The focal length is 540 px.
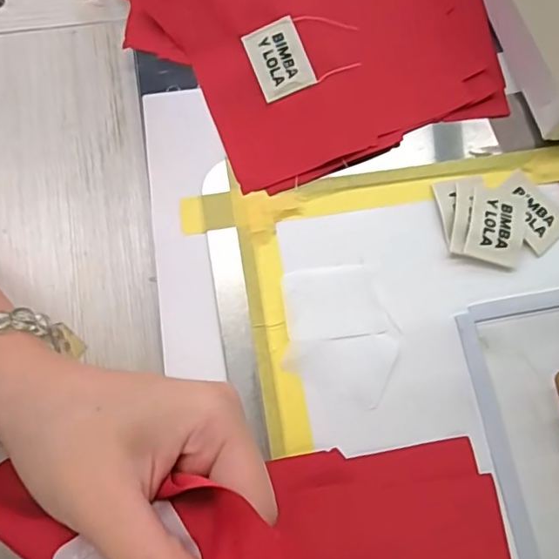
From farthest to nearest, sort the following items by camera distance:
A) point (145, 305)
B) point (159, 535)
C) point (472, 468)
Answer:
point (145, 305) > point (472, 468) > point (159, 535)

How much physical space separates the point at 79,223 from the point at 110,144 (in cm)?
5.9

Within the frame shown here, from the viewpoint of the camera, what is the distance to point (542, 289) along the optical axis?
331 mm

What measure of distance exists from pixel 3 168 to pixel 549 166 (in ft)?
1.179

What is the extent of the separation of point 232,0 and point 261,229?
156 millimetres

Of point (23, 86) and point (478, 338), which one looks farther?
point (23, 86)

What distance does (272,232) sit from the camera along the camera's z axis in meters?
0.333

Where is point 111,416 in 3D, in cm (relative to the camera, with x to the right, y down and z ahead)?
(-5.7, 4.6, 18.6)

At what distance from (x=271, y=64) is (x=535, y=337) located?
237mm

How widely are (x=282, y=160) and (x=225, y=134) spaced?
4.2cm

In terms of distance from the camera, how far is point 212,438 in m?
0.183

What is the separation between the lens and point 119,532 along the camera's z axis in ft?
0.549

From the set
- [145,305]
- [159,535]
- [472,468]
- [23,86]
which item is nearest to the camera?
[159,535]

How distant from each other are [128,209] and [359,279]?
15.6cm

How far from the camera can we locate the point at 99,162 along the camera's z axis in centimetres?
36.2

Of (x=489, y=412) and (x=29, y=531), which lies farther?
(x=489, y=412)

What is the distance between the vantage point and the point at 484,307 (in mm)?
326

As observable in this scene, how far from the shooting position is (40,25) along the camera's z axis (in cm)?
39.0

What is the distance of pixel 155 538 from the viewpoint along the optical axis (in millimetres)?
168

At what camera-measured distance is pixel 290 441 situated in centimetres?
30.3

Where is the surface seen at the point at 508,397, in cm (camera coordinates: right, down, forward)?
(13.3, 6.8, 31.2)

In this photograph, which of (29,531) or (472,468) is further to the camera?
(472,468)

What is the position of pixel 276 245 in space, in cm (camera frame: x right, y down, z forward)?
(-0.2, -2.1, 33.2)
